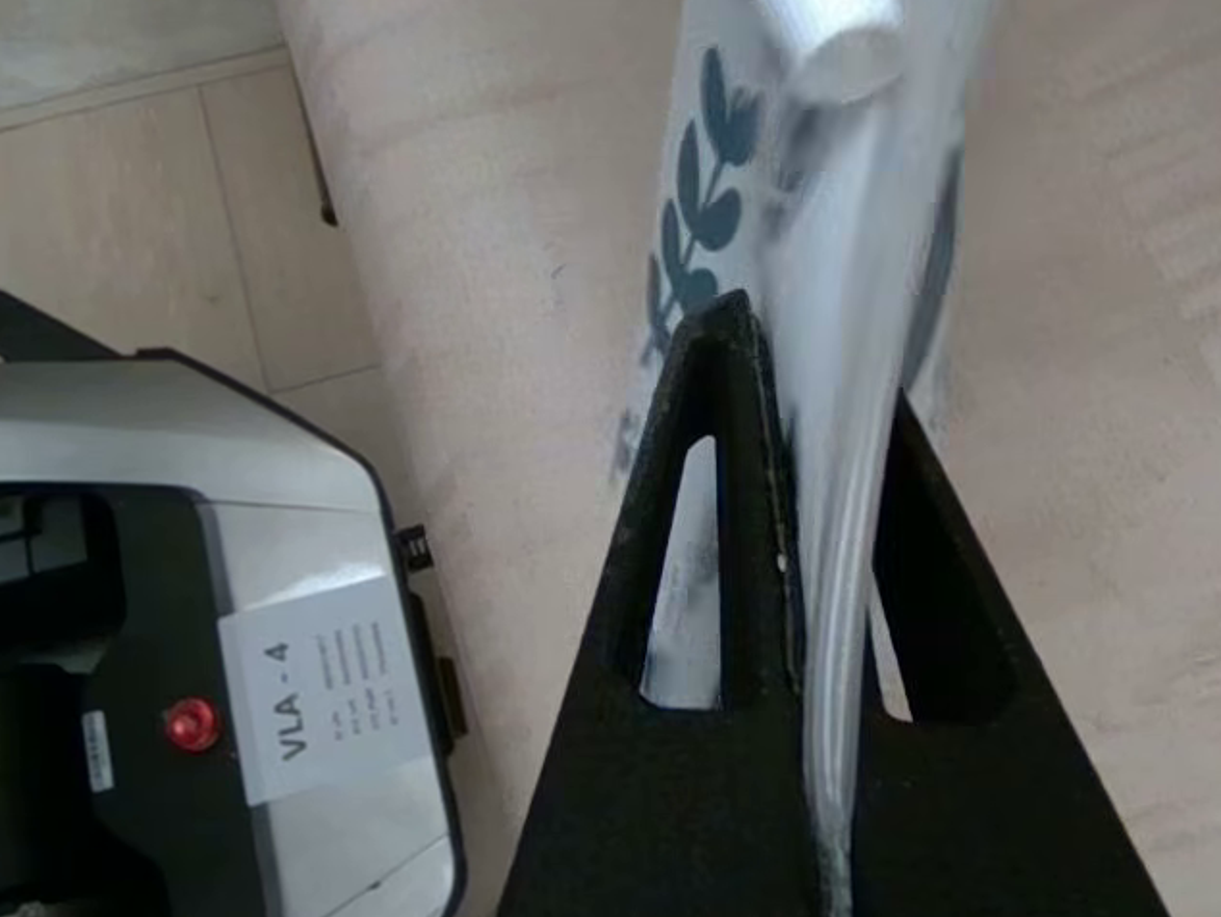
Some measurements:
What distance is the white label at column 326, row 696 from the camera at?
687 millimetres
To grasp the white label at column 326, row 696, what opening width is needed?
100 millimetres
